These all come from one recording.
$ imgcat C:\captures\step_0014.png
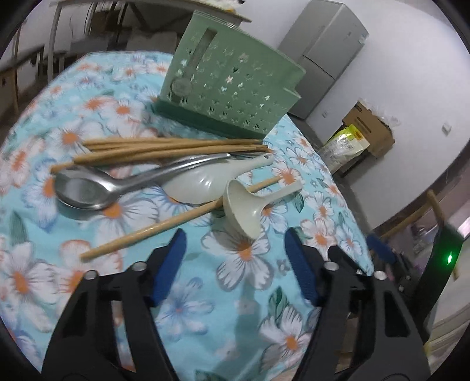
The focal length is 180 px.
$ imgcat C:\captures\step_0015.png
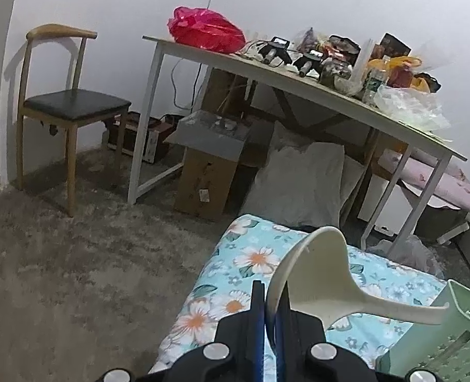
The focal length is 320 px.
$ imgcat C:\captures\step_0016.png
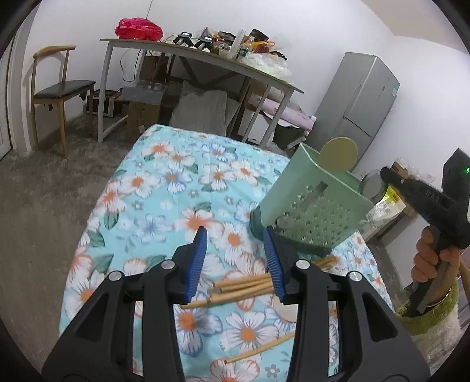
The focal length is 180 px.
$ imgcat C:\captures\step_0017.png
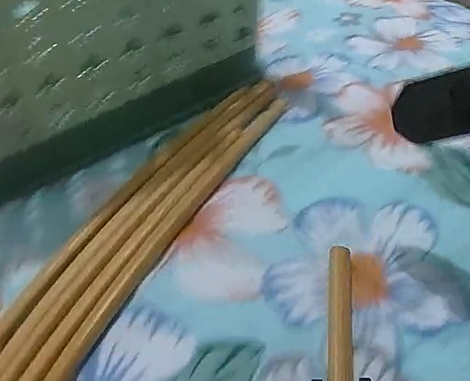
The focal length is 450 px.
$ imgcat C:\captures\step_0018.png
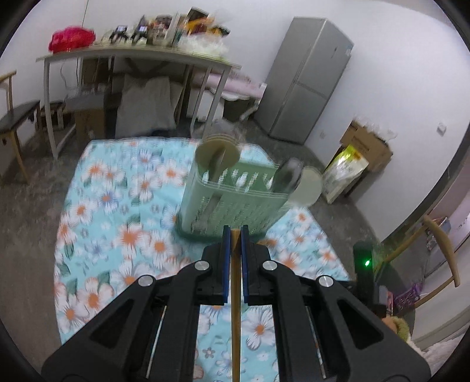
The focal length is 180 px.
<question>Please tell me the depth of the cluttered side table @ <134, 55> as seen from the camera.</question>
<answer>591 mm</answer>
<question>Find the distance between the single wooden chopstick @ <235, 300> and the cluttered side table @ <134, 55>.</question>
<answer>1000 mm</answer>
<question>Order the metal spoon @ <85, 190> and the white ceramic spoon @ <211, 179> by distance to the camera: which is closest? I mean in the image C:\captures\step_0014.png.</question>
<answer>the metal spoon</answer>
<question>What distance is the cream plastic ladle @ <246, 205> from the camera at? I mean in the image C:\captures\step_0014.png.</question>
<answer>171 mm</answer>
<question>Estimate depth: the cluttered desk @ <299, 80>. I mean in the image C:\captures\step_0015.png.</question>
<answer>971 mm</answer>
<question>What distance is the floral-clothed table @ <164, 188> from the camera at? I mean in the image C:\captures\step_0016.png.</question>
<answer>267 mm</answer>
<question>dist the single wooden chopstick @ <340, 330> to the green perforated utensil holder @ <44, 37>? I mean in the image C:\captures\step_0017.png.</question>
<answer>151 mm</answer>
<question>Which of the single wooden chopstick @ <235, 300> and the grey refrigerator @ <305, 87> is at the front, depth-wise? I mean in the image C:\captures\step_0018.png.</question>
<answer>the single wooden chopstick</answer>
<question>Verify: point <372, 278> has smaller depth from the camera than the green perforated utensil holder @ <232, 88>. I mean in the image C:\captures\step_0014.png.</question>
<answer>yes</answer>
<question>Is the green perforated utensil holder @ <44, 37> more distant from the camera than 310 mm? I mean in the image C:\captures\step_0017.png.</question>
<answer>no</answer>
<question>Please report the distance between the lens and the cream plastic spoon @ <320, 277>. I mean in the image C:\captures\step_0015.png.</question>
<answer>135 mm</answer>
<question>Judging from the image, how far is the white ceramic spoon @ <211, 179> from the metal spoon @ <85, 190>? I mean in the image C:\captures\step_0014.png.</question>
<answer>119 mm</answer>
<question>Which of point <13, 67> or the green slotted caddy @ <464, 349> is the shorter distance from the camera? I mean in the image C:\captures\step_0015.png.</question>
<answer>the green slotted caddy @ <464, 349></answer>
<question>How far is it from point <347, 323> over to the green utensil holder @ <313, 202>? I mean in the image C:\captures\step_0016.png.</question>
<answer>179 mm</answer>
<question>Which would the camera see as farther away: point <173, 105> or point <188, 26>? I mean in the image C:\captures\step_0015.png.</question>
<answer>point <173, 105></answer>
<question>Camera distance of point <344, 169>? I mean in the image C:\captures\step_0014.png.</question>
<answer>1672 mm</answer>
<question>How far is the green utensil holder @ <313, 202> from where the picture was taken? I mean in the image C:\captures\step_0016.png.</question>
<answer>212 mm</answer>
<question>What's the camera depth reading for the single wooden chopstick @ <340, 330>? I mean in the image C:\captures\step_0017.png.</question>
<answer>122 mm</answer>
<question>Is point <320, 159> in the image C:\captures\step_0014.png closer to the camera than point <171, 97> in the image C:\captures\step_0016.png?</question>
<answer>yes</answer>
